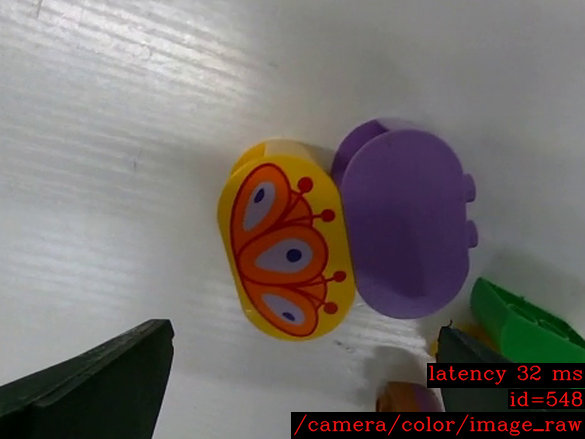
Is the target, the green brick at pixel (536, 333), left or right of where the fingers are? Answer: Right
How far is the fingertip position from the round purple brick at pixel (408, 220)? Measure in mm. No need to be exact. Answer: 49 millimetres
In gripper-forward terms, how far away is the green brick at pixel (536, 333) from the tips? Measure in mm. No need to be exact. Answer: 16 millimetres
